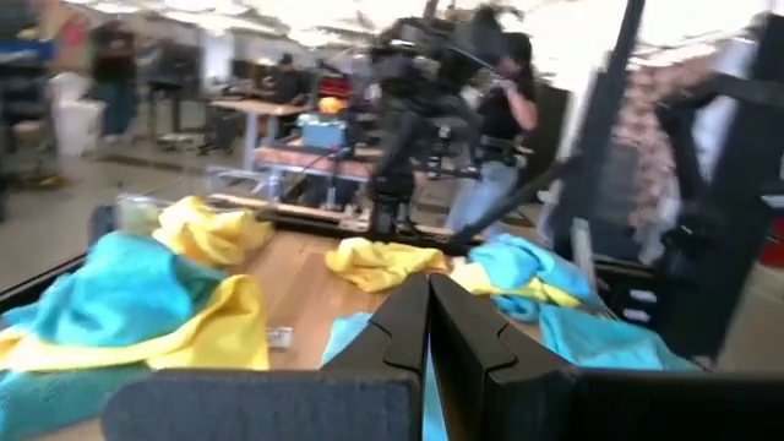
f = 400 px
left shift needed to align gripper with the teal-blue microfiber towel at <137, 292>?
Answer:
Yes.
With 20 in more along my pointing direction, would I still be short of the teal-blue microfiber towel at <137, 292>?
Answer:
No.
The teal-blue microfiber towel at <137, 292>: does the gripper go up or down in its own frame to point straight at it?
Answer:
Down.
